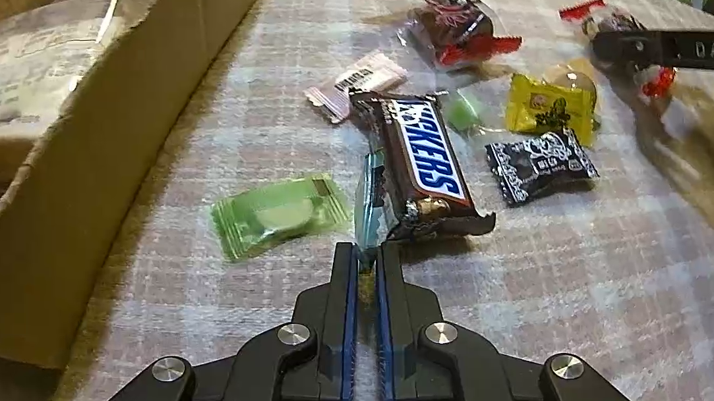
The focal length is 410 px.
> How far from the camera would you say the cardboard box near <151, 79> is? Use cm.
13.1 cm from the camera.
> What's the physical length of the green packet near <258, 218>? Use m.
0.048 m.
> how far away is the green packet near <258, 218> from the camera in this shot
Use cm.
I'd estimate 13.5 cm.
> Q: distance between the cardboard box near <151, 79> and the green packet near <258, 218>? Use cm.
It's about 6.4 cm.
